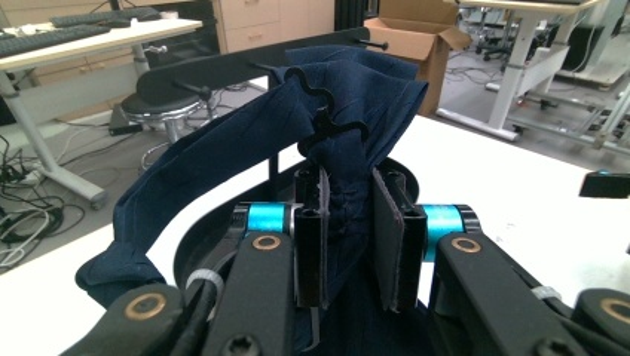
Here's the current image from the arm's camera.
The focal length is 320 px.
I want to know how far the small wavy black hook near (327, 123) is from the dark navy cloth near (223, 140). Reply in plain English.
About 3 cm.

Which one is closer to the lens, the small wavy black hook near (327, 123) or the spot at (23, 94), in this image? Reply in plain English.
The small wavy black hook near (327, 123) is the nearer one.

Estimate the camera's range to the dark navy cloth near (223, 140). Reply in plain English.
8 cm.

What's the depth of the spot at (78, 230) in this frame? Reply in plain English.
Somewhere near 126 cm.

Tell me if the spot at (89, 131) is beyond 300 cm from the camera.
no

At what distance from the camera does the spot at (495, 27) appear? Reply in plain English.
Its depth is about 374 cm.

